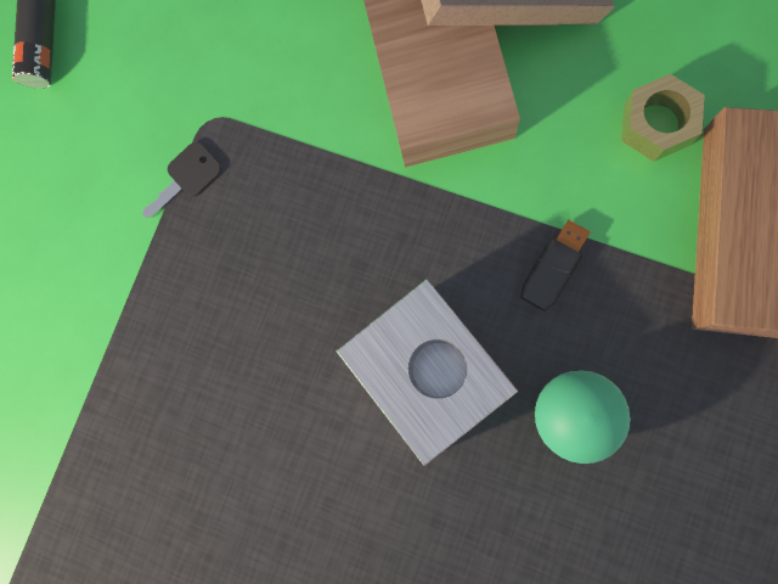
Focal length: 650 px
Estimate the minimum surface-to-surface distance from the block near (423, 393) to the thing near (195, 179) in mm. about 114 millimeters
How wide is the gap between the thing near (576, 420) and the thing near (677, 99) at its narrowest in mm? about 108 millimeters
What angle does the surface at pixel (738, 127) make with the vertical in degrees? about 90°
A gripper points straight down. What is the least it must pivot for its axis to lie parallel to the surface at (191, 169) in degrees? about 90°
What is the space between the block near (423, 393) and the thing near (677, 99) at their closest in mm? about 118 millimeters
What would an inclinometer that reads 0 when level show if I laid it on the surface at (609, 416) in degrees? about 25°
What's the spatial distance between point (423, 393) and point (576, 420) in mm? about 67 millimeters
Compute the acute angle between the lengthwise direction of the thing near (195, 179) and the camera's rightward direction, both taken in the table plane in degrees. about 43°
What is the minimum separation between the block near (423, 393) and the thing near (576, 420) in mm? about 11 millimeters
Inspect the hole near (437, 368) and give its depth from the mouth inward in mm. about 30 millimeters
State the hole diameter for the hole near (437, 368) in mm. about 25 millimeters
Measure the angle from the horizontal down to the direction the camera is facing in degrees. about 80°
